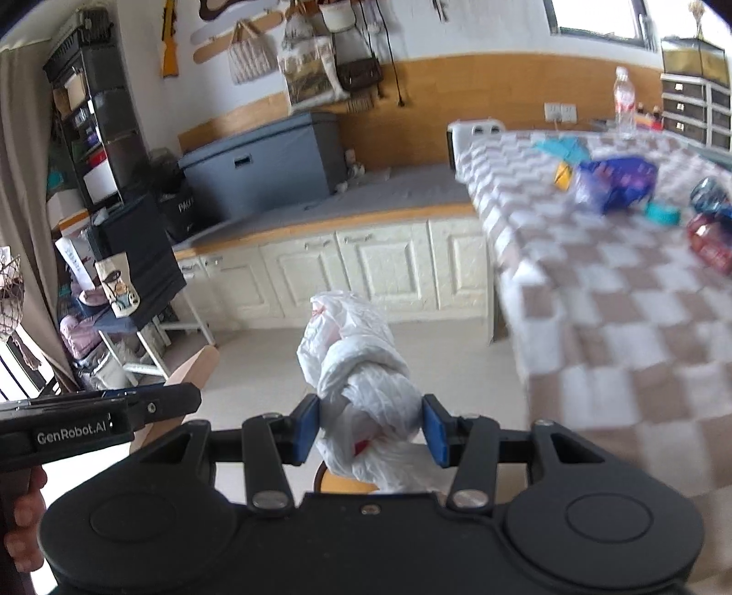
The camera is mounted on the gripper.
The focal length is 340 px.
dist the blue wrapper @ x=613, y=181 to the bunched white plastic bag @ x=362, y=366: 352 mm
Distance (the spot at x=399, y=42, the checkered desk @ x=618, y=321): 1618 mm
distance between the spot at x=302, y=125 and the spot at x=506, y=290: 1237 mm
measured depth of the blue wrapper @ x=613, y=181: 285 mm
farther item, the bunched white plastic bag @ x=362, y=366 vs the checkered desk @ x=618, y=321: the checkered desk
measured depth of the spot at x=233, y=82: 1384 mm
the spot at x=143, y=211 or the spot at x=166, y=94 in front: the spot at x=143, y=211
